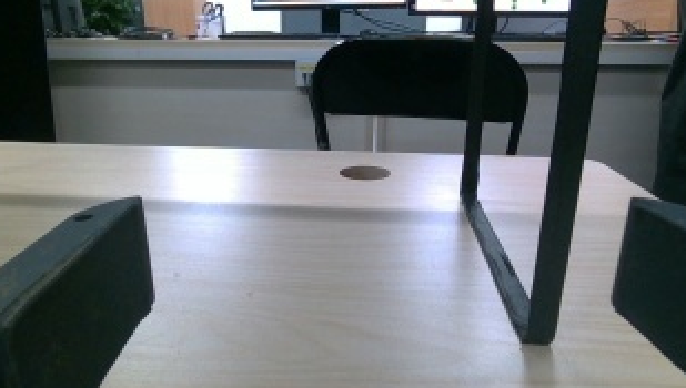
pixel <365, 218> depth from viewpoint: 14.9 inches.
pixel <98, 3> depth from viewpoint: 141.3 inches.
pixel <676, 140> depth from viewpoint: 48.4 inches.
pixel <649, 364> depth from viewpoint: 8.8 inches.
